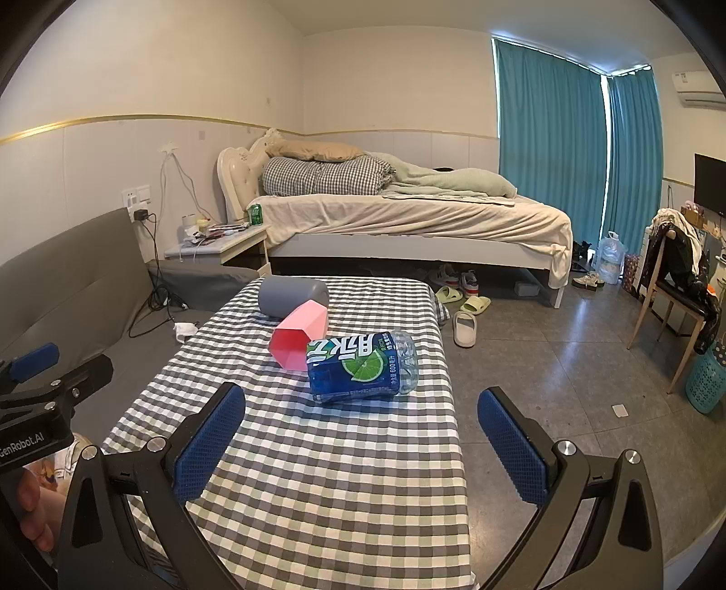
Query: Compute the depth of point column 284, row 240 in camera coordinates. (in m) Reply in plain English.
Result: It's about 1.57m away.
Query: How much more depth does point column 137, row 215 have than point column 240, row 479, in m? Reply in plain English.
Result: Looks like 0.68m.
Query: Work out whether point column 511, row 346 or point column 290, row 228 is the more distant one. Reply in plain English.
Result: Point column 290, row 228 is the farther one.
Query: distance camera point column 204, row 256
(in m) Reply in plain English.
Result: Depth: 1.10m.
